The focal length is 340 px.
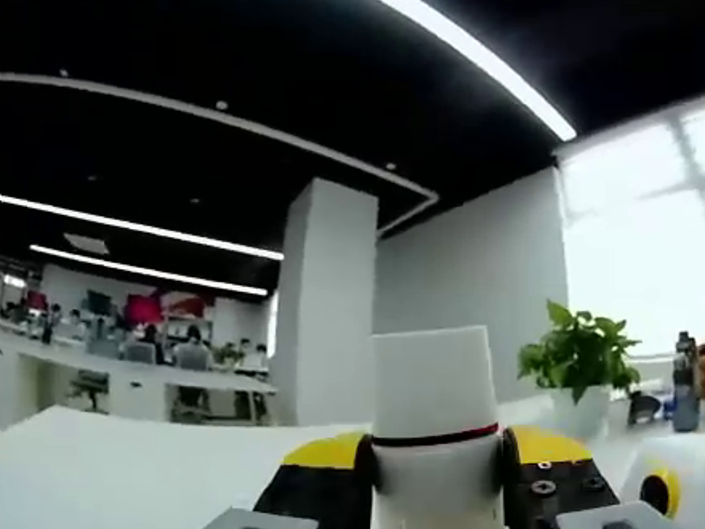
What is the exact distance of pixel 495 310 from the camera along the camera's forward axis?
8.851 ft

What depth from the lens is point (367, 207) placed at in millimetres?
3353

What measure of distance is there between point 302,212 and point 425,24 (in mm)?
2174

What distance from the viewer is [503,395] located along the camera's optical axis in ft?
7.948

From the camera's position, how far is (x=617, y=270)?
184.4 cm

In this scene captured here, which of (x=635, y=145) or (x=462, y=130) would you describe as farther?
(x=462, y=130)

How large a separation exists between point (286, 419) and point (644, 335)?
2.919 meters

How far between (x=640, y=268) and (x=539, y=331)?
3.043 ft

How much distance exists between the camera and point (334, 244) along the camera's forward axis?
3098mm

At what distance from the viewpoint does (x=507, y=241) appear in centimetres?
274.3

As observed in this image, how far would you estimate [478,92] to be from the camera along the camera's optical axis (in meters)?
2.117

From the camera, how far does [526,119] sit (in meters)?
2.278

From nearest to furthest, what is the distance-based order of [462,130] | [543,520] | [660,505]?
[543,520] → [660,505] → [462,130]

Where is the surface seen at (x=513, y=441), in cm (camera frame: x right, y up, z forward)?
(4.7, -5.5, 8.6)

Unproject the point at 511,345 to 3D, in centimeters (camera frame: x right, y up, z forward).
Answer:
(127.2, -66.2, 247.5)

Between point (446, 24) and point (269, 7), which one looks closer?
point (446, 24)

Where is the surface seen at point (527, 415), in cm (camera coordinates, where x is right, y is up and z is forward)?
(61.6, -55.8, 102.6)

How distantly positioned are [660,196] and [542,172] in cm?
109.0

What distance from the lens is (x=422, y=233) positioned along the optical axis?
12.658ft

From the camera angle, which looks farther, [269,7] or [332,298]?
[332,298]

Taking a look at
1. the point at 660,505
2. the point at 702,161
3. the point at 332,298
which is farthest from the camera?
the point at 332,298

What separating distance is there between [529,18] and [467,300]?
2.445m

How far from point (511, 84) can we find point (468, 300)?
1976mm
